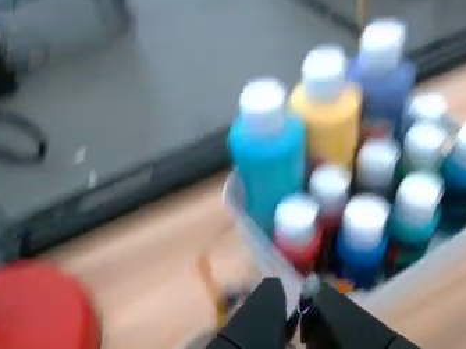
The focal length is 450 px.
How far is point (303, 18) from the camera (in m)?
2.420
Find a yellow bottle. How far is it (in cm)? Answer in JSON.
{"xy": [326, 96], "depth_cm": 29.7}
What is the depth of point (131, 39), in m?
2.435
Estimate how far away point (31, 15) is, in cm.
269.7
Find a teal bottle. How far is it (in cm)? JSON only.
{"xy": [267, 132], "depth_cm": 28.0}
